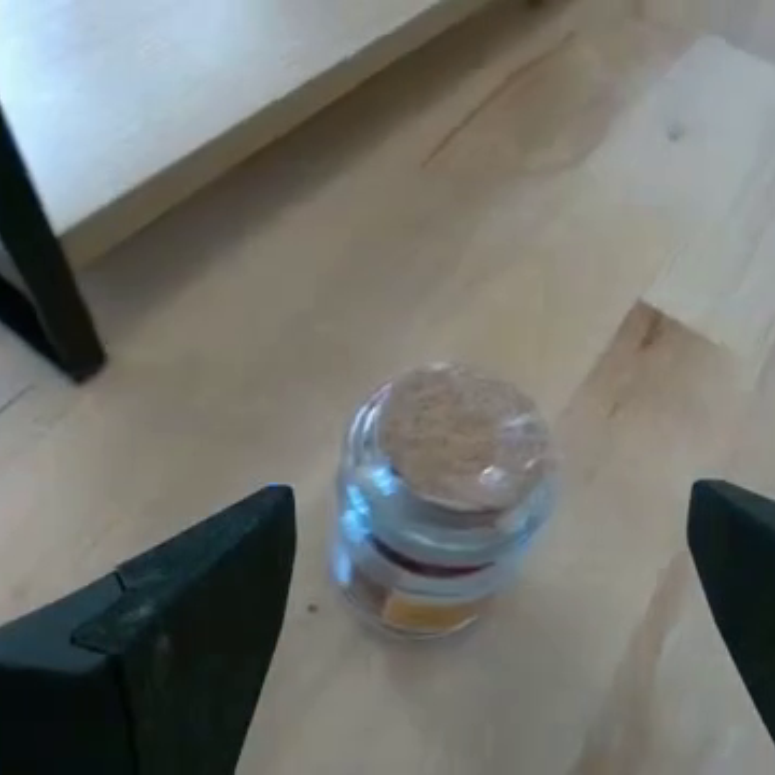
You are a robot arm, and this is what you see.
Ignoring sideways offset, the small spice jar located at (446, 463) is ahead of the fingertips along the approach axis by 0.009 metres.
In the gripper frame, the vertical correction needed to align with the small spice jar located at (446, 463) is 0.005 metres up.
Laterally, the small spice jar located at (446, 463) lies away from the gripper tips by 0.006 metres left.
